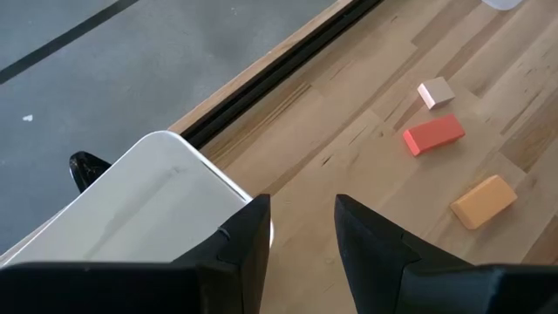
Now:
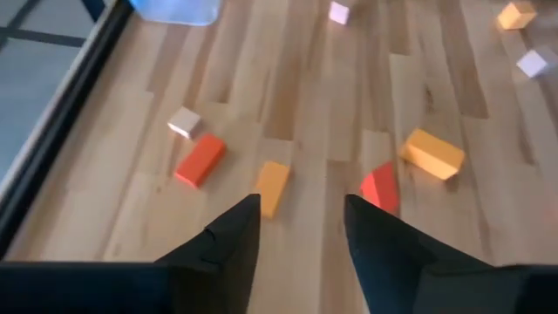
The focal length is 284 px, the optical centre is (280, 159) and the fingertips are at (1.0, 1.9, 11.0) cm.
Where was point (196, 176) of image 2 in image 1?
[425, 146]
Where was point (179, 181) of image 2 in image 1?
[401, 139]
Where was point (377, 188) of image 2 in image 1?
out of view
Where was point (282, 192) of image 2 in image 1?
[497, 213]
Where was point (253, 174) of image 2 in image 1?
[472, 177]
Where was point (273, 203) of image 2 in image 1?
[486, 218]
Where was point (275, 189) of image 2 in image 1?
[492, 206]
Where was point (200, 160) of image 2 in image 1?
[435, 134]
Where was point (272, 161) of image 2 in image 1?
[502, 179]
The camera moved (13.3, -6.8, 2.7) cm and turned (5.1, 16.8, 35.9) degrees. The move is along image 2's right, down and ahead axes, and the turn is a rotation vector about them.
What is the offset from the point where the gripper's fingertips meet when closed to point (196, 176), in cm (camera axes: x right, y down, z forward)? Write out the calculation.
Same point in image 1: (425, 146)
Lens distortion: small
Without the rotation = (425, 146) rotated by (-5.1, -16.8, -35.9) degrees = (312, 119)
Parallax in x = 312 - 196 = 116 px
Pixels from centre = 312 - 280 = 32 px
Depth = (focal length * move right - pixels from centre * move ahead) / parallax = (284 * 13.3 - 32 * 2.7) / 116 = (3777.2 - 86.4) / 116 = 3690.8 / 116 = 31.8 cm
Right of the camera = (x - centre x) * depth / focal length = (196 - 280) * 31.8 / 284 = -9.4 cm
Down from the camera = (y - centre y) * depth / focal length = (176 - 159) * 31.8 / 284 = 1.9 cm
From the fingertips = (right, down, depth) - fingertips = (-9.4, 1.9, 31.8) - (1.0, 1.9, 11.0) = (-10.4, 0.0, 20.8) cm
Would the fingertips close on that exact spot? no
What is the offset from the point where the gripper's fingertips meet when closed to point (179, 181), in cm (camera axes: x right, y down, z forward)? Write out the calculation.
Same point in image 1: (401, 139)
Lens distortion: small
Without the rotation = (401, 139) rotated by (-5.1, -16.8, -35.9) degrees = (291, 126)
Parallax in x = 291 - 179 = 112 px
Pixels from centre = 291 - 280 = 11 px
Depth = (focal length * move right - pixels from centre * move ahead) / parallax = (284 * 13.3 - 11 * 2.7) / 112 = (3777.2 - 29.7) / 112 = 3747.5 / 112 = 33.5 cm
Right of the camera ≈ -12.1 cm
Down from the camera ≈ 2.6 cm
From the fingertips = (right, down, depth) - fingertips = (-12.1, 2.6, 33.5) - (1.0, 1.9, 11.0) = (-13.1, 0.7, 22.5) cm
Would the fingertips close on that exact spot? no
